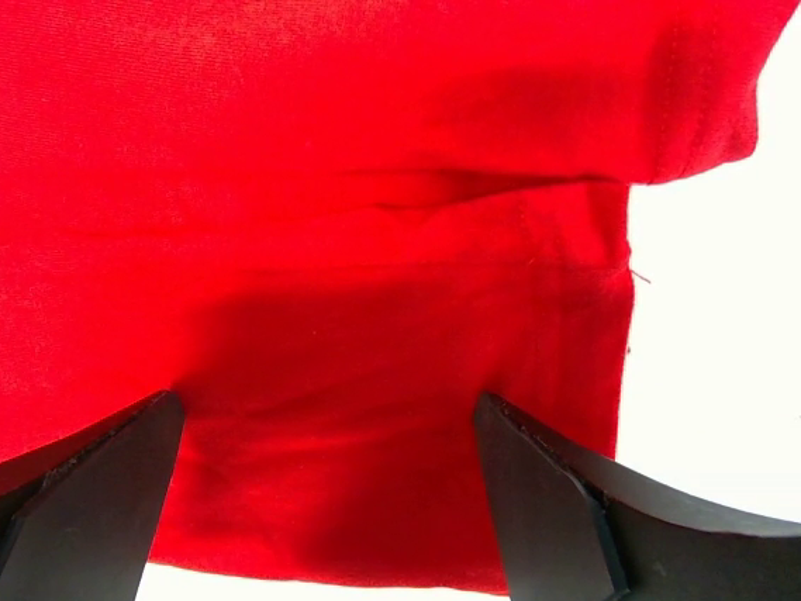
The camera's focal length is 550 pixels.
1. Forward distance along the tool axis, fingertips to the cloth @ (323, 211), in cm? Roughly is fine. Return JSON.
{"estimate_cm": 3}
